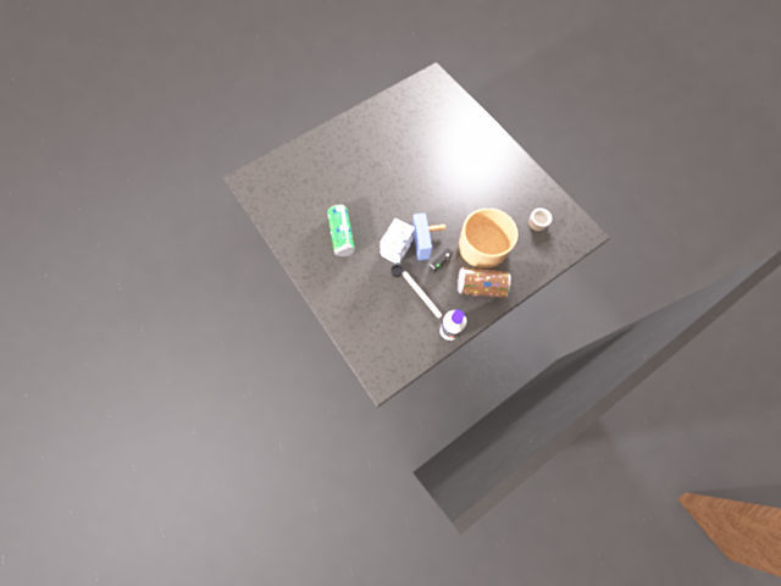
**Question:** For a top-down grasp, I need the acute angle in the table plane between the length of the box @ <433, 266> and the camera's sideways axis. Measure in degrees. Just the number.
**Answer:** 45

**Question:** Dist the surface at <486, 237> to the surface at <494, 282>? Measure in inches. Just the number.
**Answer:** 6.6

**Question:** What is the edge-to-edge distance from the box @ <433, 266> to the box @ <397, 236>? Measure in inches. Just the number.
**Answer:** 3.1

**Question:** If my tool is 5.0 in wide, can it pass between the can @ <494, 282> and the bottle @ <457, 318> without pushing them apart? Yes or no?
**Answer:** No.

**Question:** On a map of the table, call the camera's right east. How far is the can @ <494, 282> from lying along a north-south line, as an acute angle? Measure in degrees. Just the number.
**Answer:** 85

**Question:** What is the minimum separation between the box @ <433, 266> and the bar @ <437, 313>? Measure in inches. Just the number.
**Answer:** 2.3

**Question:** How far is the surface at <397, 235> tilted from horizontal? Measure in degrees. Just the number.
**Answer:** 0

